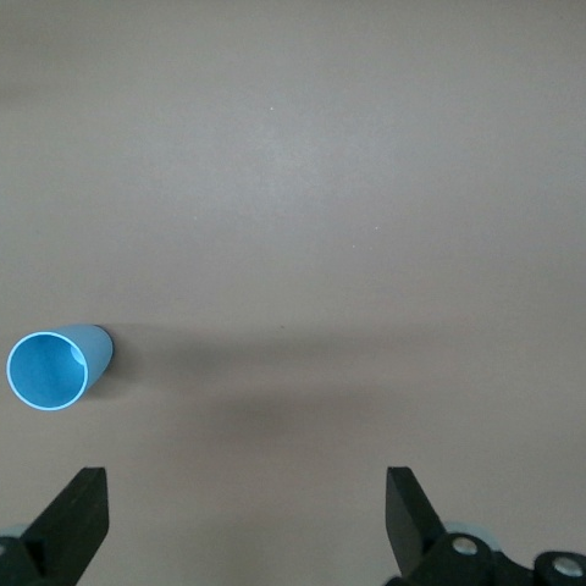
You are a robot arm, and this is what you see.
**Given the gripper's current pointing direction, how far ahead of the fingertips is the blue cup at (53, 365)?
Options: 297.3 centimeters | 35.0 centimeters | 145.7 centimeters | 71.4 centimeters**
35.0 centimeters

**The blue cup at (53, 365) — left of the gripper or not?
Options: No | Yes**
Yes

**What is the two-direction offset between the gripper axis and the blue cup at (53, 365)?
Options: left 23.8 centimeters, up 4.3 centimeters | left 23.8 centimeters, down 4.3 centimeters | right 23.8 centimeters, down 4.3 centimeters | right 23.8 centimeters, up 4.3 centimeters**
left 23.8 centimeters, down 4.3 centimeters

